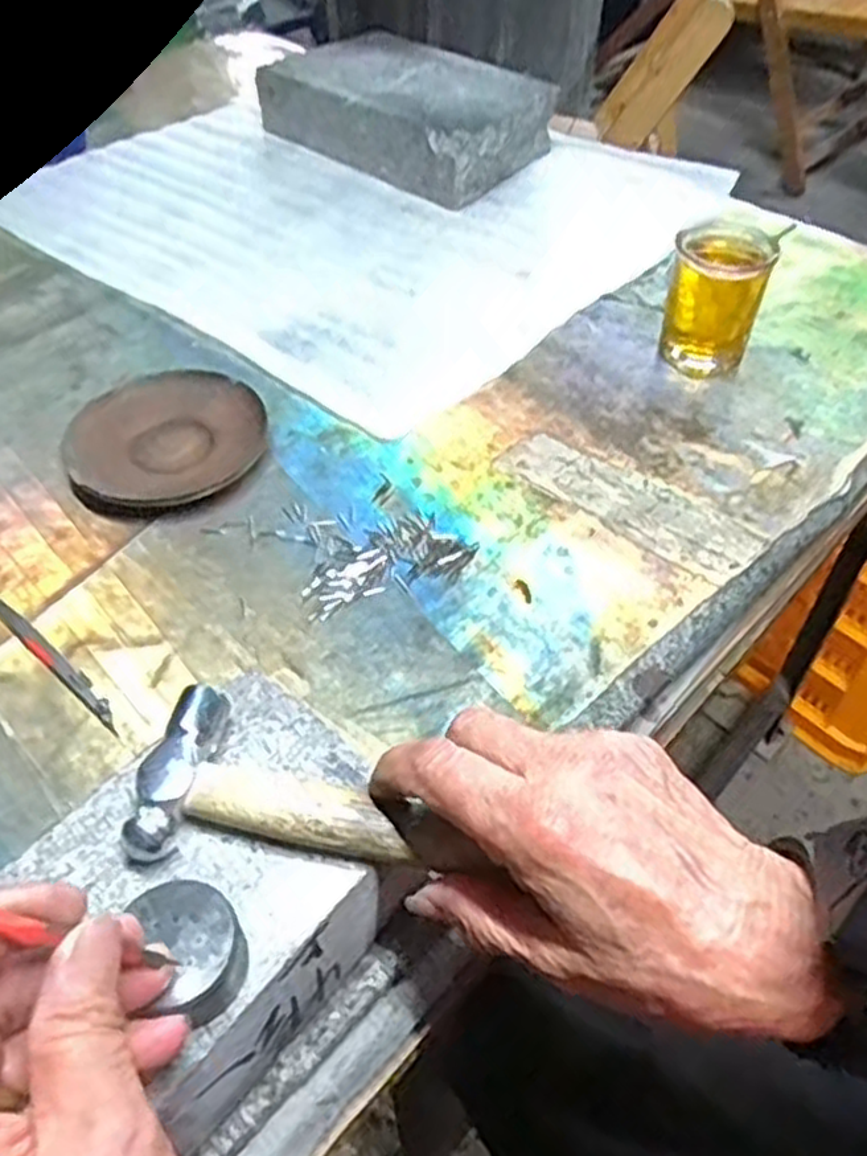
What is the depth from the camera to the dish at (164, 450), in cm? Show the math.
Edge pixels: (62, 463), (267, 416)
Real span across the view ≈ 12.5 cm
Apparent span = √((267 - 62)² + (463 - 416)²) = 210 px
Focal length ≈ 880 px
Distance from the camera = focal length · real span / apparent span = 880 · 12.5 / 210 = 52.4 cm
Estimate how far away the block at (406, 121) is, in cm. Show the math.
Edge pixels: (256, 71), (540, 157)
Real span across the view ≈ 27.3 cm
Apparent span = √((540 - 256)² + (157 - 71)²) = 297 px
Distance from the camera = focal length · real span / apparent span = 880 · 27.3 / 297 = 80.9 cm
